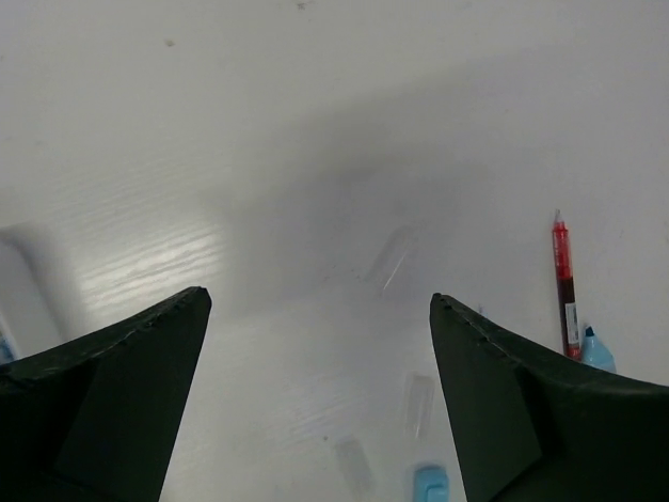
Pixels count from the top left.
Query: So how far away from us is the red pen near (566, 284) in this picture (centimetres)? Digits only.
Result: 29.0
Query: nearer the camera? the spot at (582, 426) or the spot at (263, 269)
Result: spot at (582, 426)
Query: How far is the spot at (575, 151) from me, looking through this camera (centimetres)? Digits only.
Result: 28.6
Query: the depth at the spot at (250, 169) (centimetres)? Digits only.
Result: 25.9
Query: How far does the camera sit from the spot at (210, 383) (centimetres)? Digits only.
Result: 27.0
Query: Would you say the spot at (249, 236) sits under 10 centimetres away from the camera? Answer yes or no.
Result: No
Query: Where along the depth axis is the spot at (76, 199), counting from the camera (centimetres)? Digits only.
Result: 24.7
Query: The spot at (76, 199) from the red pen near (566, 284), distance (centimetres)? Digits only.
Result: 32.3
